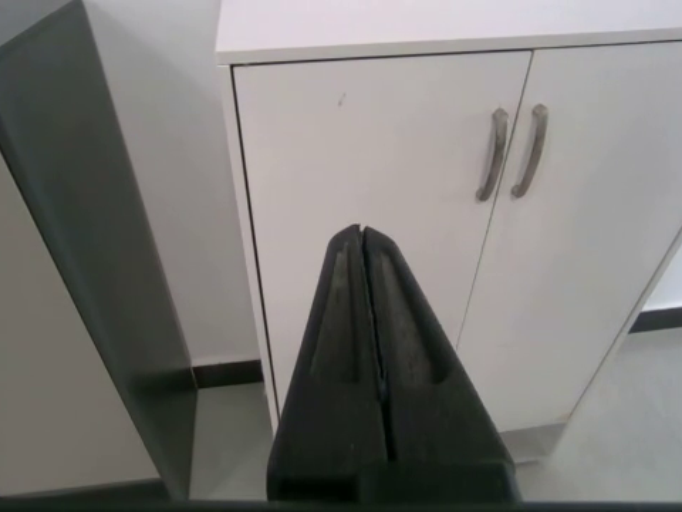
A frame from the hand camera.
The camera is separated from the spot at pixel (307,81) by 317mm.
Along the camera's viewing axis, the spot at pixel (4,204) is 327mm out.
Of the spot at pixel (642,63) and the spot at pixel (672,481), the one sitting further away is the spot at pixel (672,481).
